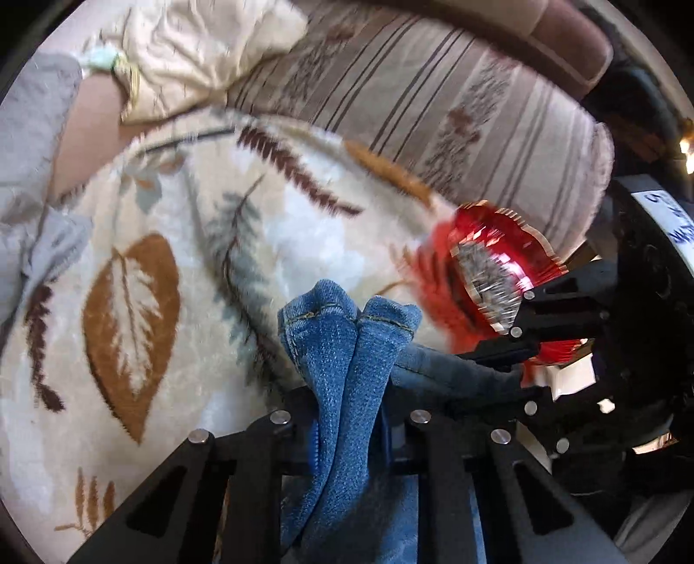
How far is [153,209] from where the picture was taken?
0.215 meters

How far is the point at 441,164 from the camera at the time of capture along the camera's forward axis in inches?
12.47

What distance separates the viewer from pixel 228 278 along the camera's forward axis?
184 millimetres

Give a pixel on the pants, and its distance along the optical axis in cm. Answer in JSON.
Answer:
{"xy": [343, 347], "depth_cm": 9.9}

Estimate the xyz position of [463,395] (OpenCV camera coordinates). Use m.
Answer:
(0.061, 0.051, 0.123)

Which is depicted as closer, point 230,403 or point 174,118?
point 230,403

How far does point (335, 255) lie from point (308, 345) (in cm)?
15.0

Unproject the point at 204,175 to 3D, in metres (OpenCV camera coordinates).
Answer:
(-0.162, -0.142, 0.254)

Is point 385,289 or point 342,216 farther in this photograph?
point 342,216

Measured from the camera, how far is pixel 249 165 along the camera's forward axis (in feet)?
0.921

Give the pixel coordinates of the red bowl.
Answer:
(490, 260)

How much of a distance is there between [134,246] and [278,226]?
14.4 cm

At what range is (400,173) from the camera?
0.936ft

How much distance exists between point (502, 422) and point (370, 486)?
0.078m

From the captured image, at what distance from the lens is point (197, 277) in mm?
193

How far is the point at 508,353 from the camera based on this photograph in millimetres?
126

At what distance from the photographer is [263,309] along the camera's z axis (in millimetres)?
169

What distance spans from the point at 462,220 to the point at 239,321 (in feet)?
0.796

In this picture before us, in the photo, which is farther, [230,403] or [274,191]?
[274,191]

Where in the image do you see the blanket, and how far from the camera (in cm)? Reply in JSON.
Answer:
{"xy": [182, 226], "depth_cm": 21.4}
